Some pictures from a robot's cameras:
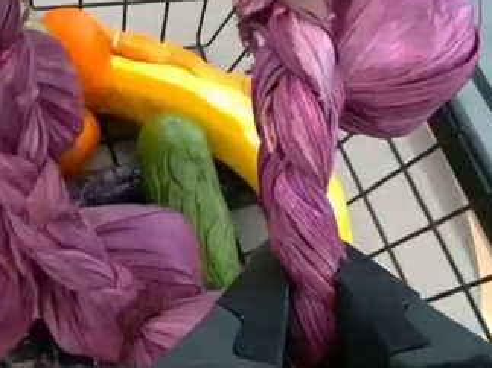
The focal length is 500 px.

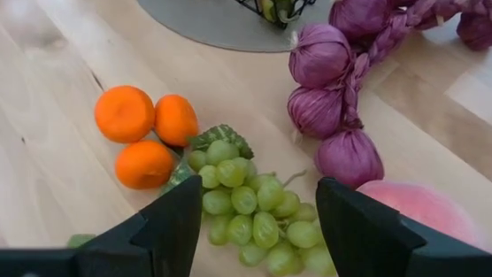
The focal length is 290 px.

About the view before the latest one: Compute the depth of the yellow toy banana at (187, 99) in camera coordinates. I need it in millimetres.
Roughly 236 millimetres

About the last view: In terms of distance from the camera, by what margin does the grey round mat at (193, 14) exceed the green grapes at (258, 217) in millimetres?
Roughly 133 millimetres

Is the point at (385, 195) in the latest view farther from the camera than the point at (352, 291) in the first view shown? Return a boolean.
True

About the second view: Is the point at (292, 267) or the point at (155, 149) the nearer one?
The point at (292, 267)

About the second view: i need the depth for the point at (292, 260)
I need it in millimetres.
Roughly 186 millimetres

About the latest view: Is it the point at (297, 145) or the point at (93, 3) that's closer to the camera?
The point at (297, 145)

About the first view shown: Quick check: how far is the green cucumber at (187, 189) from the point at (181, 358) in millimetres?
Roughly 149 millimetres

